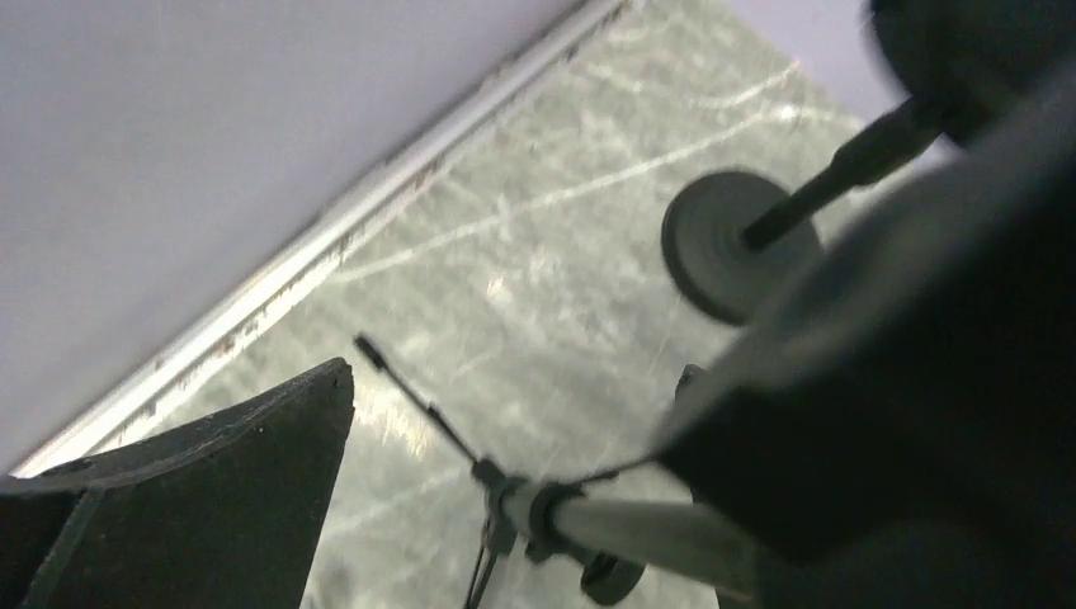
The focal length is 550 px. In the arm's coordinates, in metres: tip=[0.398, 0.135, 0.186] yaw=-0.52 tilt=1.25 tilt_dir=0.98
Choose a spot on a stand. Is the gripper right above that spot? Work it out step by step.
Stand: at (741, 241)
Where the gripper would land: (462, 440)
Gap right in the image ≈ 0.168 m
Gap up in the image ≈ 0.126 m
Image right, in the arm's axes = (cos(yaw), sin(yaw)) = (cos(-0.52), sin(-0.52)) = (0.868, -0.497)
Image up, in the arm's axes = (-sin(yaw), cos(yaw)) = (0.497, 0.868)
Move = gap right · image right + gap up · image up = 0.168 · (0.868, -0.497) + 0.126 · (0.497, 0.868) = (0.208, 0.026) m
Goal = tip + move = (0.398, 0.135) + (0.208, 0.026) = (0.606, 0.161) m
Length of the move = √(0.208² + 0.026²) = 0.210 m
Lined up (within 0.02 m)? 0.210 ≥ 0.02, so no
